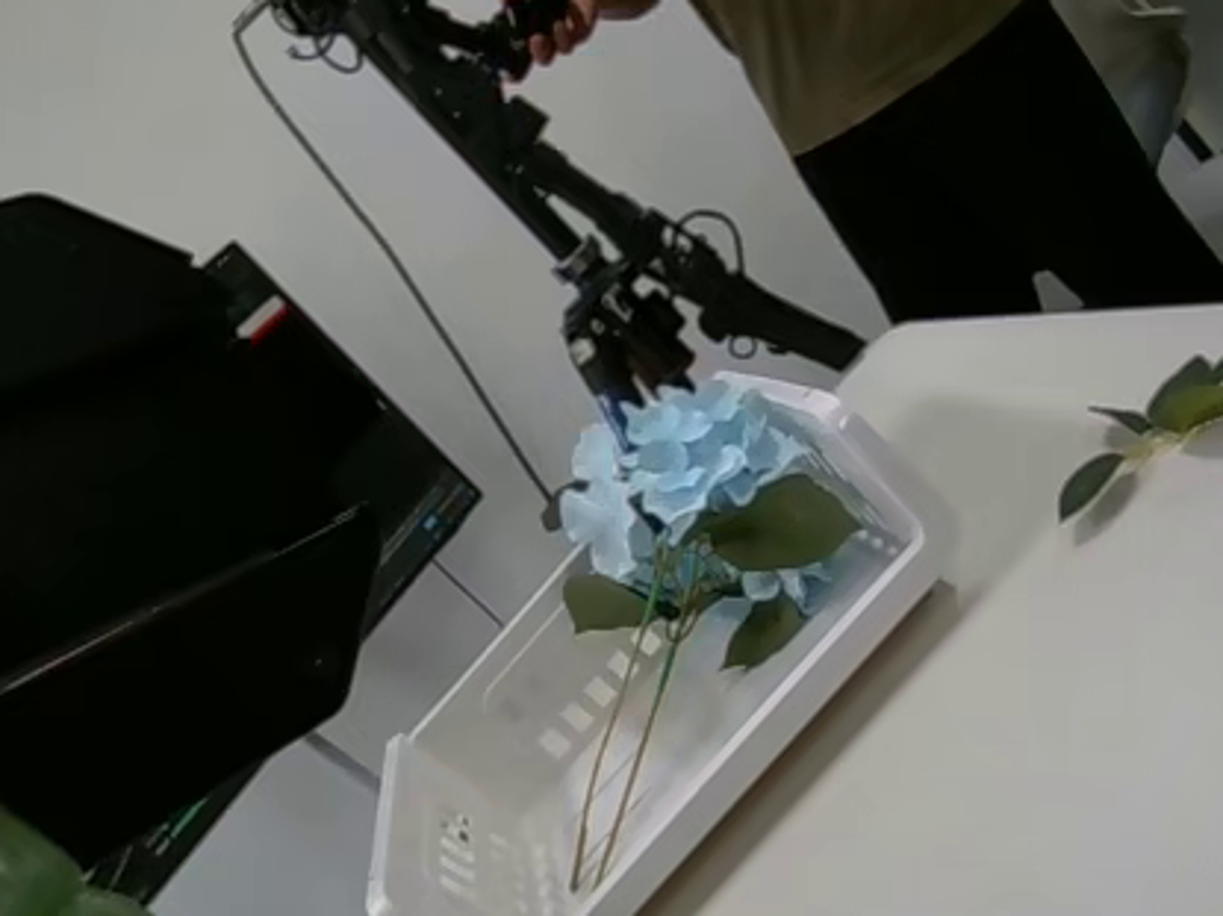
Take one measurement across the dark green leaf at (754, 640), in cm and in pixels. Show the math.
Real span ≈ 5.7 cm
Edge pixels: (729, 666), (794, 601)
Span in pixels = √((794 − 729)² + (666 − 601)²) = 92 px
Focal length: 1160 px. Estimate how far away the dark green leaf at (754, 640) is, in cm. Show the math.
Distance = focal length × real span ÷ span in pixels = 1160 × 5.7 ÷ 92 = 71.9 cm
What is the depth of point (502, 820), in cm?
80.5
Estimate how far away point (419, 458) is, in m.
2.187
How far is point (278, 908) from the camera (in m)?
2.359
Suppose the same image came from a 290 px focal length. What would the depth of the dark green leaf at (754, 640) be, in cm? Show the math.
Distance = focal length × real span ÷ span in pixels = 290 × 5.7 ÷ 92 = 18.0 cm
